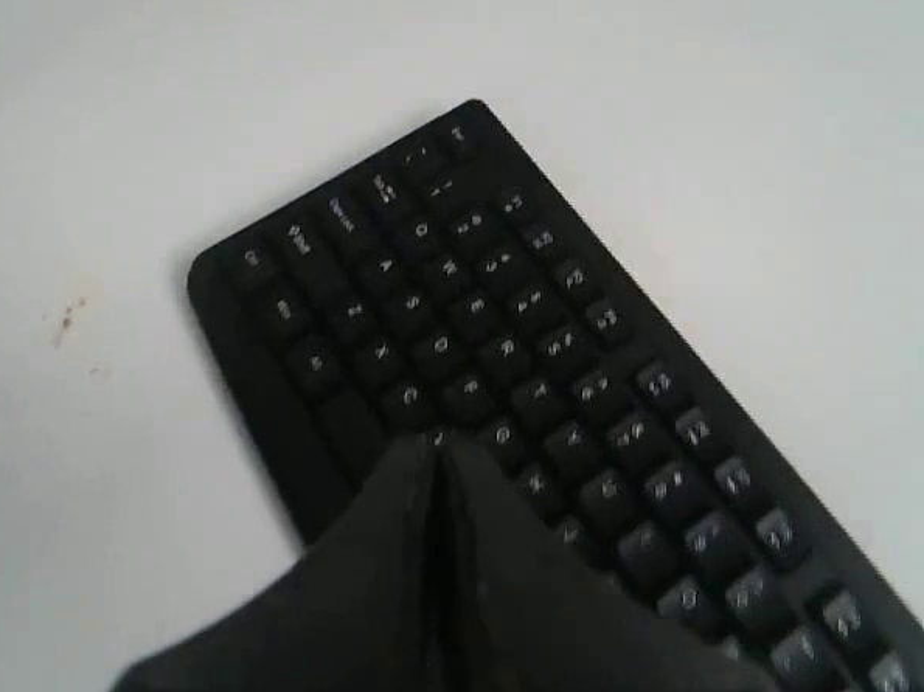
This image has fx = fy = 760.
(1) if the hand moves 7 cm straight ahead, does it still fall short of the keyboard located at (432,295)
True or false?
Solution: True
